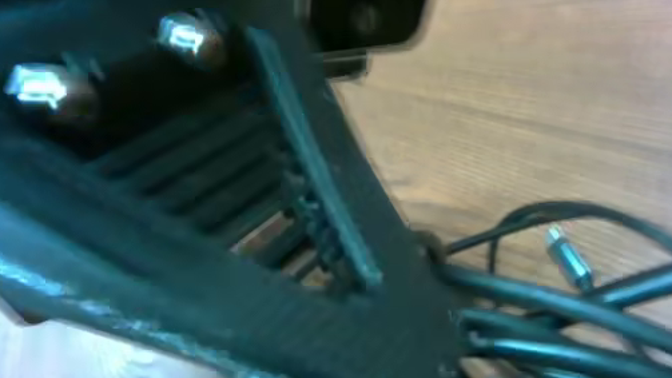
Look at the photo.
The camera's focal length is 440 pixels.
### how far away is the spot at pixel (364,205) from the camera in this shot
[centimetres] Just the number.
6.4

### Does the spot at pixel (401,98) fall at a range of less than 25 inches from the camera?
yes

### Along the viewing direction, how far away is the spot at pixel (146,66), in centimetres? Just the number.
6.3

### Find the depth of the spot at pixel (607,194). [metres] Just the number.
0.275

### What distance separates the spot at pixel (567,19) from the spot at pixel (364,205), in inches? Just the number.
16.5

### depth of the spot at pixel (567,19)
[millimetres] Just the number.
387

